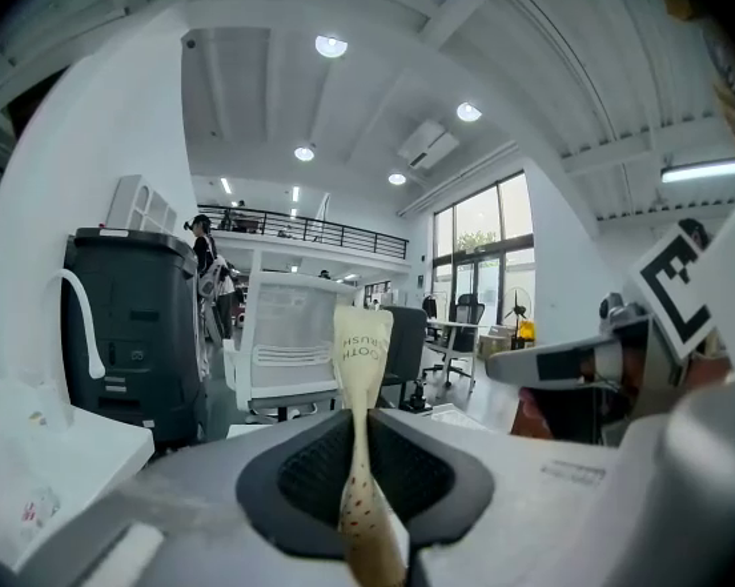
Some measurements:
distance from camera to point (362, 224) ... 6.11 m
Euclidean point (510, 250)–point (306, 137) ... 5.64 m
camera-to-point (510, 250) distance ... 3.74 m
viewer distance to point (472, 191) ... 4.60 m
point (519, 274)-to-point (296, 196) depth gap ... 2.11 m
